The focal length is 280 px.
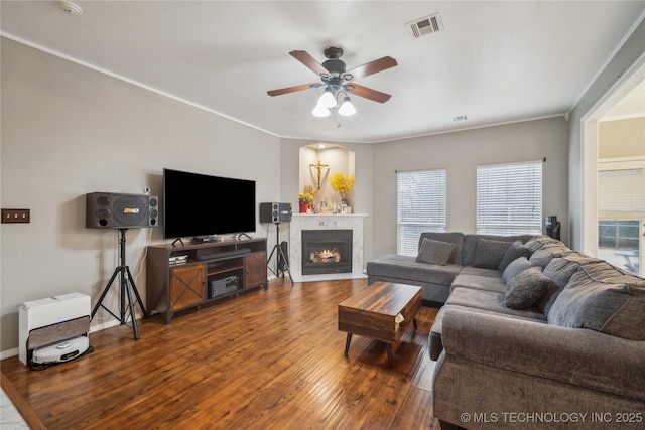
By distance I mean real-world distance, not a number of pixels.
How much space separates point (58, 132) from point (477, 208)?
221 inches

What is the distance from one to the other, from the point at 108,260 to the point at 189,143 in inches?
68.2

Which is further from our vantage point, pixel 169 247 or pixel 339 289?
pixel 339 289

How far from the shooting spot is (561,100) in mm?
3676

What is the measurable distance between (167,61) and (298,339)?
300 centimetres

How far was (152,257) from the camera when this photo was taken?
10.8ft

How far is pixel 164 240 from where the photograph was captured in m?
3.54

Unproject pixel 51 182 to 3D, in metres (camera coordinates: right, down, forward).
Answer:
(-2.49, -0.30, 2.61)

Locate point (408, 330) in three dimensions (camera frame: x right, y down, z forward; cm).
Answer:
(92, 123, 301)

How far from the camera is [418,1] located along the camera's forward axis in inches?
77.0

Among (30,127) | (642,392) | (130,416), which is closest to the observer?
(642,392)

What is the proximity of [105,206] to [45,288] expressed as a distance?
876mm

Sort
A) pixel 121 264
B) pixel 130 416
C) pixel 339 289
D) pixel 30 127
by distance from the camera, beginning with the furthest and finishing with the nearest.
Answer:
pixel 339 289
pixel 121 264
pixel 30 127
pixel 130 416

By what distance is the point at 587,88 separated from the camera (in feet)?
10.8

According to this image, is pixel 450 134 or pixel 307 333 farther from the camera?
pixel 450 134

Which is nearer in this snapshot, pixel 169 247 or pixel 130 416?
pixel 130 416

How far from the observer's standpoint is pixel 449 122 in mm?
4570

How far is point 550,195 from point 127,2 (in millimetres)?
5496

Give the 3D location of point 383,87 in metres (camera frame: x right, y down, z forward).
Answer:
(0.70, -1.47, 3.26)

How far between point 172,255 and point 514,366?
138 inches

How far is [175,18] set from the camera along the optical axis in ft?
7.02

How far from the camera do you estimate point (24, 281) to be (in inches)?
96.3

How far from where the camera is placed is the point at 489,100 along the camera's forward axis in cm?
367
